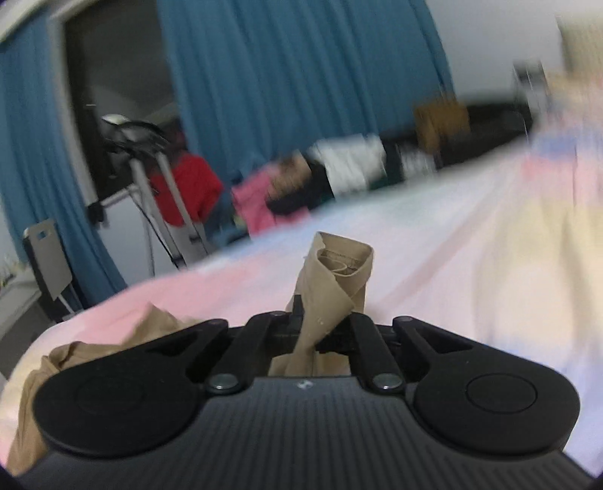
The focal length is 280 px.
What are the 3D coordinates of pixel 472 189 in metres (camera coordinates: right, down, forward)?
(0.277, -0.074, 0.404)

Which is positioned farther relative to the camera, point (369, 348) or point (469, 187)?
point (469, 187)

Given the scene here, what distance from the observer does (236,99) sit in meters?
1.27

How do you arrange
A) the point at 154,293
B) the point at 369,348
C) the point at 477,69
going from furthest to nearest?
the point at 477,69, the point at 154,293, the point at 369,348

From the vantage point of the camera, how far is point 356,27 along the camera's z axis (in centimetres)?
127.9

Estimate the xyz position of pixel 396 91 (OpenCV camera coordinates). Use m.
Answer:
(0.534, -0.845, 1.454)

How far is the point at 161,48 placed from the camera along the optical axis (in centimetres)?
124.7

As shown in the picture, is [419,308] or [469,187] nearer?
[419,308]

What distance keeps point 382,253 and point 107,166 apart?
1.77m

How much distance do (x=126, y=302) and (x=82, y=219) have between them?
1.32m

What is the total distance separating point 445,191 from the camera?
42.8 cm

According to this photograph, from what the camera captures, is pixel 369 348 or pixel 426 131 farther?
pixel 426 131

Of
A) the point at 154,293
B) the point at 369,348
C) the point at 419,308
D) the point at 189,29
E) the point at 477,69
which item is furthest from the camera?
the point at 477,69

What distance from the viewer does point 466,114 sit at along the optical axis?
125.1cm

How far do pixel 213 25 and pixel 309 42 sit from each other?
0.54 metres

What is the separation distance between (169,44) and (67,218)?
111.6cm

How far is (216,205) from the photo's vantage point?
48.15 inches

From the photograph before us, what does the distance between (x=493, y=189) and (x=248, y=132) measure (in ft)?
3.99

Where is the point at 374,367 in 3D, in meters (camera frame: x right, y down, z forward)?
(0.017, 0.033, 0.062)

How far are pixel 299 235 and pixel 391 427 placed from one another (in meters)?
0.38

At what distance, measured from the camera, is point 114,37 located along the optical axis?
1132 mm

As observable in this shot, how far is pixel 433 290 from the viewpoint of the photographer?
0.814 feet

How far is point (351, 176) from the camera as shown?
978 millimetres
